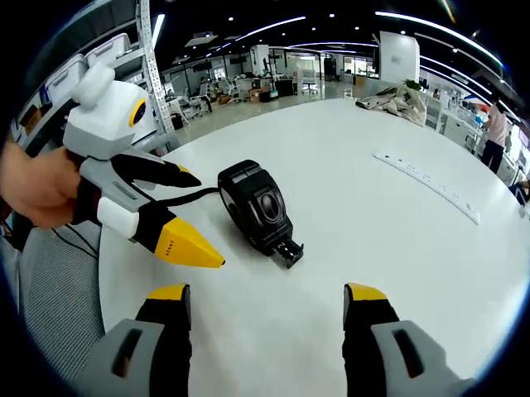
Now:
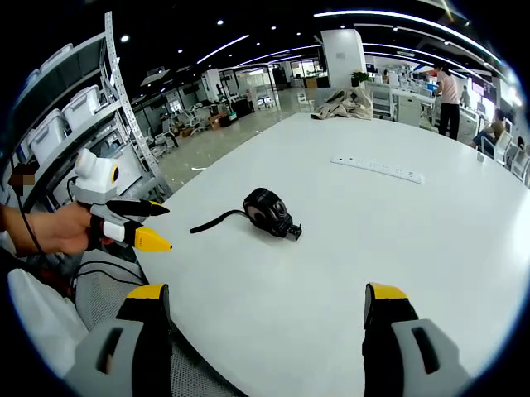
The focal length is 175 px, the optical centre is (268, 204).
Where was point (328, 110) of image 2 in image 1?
[376, 102]
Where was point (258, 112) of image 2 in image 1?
[301, 95]
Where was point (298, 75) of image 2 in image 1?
[349, 71]
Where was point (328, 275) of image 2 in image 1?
[316, 351]
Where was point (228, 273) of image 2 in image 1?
[170, 282]
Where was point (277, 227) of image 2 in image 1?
[259, 237]
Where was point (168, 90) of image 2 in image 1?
[214, 56]
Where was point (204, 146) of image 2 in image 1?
[237, 117]
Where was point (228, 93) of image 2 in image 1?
[275, 71]
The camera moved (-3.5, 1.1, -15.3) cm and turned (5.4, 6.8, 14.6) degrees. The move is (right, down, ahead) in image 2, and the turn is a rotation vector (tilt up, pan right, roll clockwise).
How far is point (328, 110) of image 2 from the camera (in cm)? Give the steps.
Match in image 1: (376, 102)
Lens distortion: too large to triangulate
Estimated depth ≈ 89.4 cm
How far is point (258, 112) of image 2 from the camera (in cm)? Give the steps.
Match in image 1: (301, 95)
Lens distortion: too large to triangulate
Estimated depth ≈ 478.3 cm
